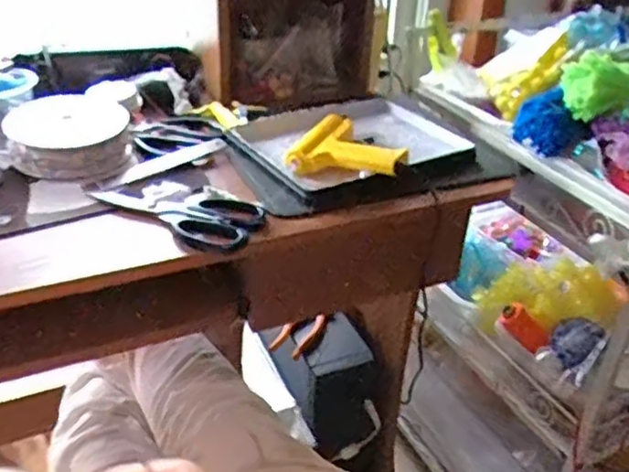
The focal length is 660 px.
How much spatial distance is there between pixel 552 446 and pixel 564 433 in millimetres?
40

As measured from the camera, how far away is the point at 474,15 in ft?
4.233

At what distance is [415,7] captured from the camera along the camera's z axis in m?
1.356

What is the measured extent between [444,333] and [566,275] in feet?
0.701

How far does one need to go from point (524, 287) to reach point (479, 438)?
10.39 inches

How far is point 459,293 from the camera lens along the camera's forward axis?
102.4cm

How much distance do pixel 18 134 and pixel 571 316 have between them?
75.0 centimetres

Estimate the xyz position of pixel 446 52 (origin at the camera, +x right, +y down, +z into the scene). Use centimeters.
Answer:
(20.1, -27.8, 99.9)

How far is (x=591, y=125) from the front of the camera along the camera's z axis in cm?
76.0

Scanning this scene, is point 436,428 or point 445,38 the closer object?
point 445,38

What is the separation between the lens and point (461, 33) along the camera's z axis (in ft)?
3.370

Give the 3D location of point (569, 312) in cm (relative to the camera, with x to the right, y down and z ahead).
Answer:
(36.5, 11.0, 94.4)

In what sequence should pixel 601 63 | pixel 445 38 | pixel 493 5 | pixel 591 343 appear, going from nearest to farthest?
1. pixel 601 63
2. pixel 591 343
3. pixel 445 38
4. pixel 493 5

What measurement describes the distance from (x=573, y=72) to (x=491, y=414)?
1.799ft

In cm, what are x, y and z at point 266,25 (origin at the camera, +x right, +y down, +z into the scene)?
(-6.4, -28.0, 87.3)

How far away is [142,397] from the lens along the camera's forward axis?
0.724 meters

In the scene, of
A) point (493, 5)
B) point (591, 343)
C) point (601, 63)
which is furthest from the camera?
point (493, 5)

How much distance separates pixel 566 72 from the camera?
2.676 ft

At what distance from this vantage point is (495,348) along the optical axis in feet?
3.193

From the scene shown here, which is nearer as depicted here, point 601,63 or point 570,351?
point 601,63

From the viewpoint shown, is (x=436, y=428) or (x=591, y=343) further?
(x=436, y=428)

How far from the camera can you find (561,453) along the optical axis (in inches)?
35.51

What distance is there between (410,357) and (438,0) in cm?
80.3
